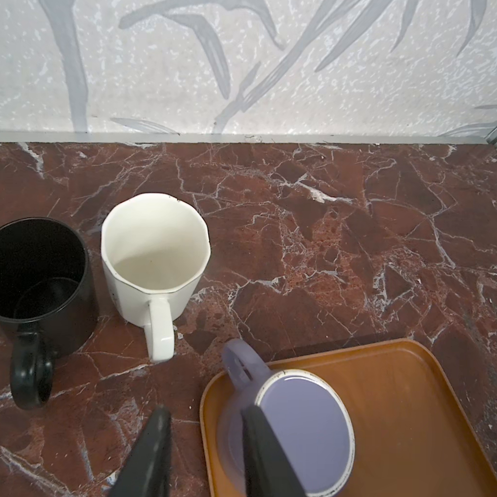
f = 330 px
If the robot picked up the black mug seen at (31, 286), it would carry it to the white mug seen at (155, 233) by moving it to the right in the frame.
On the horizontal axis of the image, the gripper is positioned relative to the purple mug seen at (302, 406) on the left.
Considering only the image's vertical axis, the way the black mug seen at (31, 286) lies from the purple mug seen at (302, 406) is up.
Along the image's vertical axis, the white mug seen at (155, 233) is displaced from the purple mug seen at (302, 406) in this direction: up.
